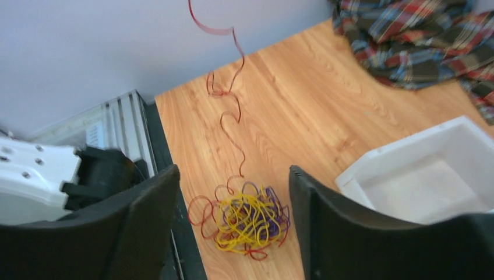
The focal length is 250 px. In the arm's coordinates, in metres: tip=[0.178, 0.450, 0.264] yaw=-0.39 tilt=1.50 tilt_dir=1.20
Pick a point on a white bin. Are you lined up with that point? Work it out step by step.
White bin: pixel (420, 179)
Spot straight below the gripper: (272, 257)
Gap right in the picture ~ 0.225 m
Gap up in the picture ~ 0.098 m
Picture right, in the arm's axes = (cos(yaw), sin(yaw)) = (cos(-0.39), sin(-0.39)) = (0.925, -0.380)
Picture up, in the arm's axes = (-sin(yaw), cos(yaw)) = (0.380, 0.925)
Move = gap right * picture right + gap up * picture up = 0.225 * (0.925, -0.380) + 0.098 * (0.380, 0.925) = (0.245, 0.005) m
Goal = tip + move = (0.178, 0.450) + (0.245, 0.005) = (0.423, 0.455) m
Distance to move = sqrt(0.245**2 + 0.005**2) = 0.245 m
Lined up (within 0.02 m)? 0.245 >= 0.02, so no
